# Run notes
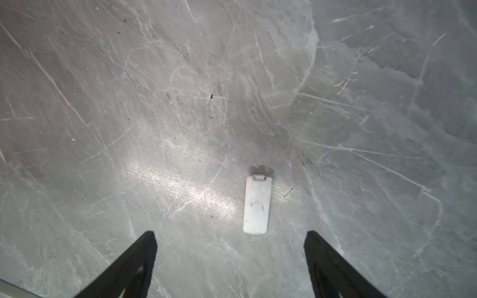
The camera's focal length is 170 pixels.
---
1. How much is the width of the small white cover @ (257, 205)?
Approximately 25 mm.
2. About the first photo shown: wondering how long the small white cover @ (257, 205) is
63 mm.
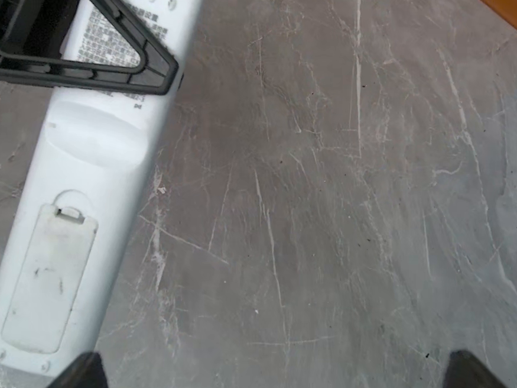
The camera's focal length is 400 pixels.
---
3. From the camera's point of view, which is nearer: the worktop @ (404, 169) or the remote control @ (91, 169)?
The closer one is the remote control.
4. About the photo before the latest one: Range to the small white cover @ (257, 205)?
The depth is 165 mm.
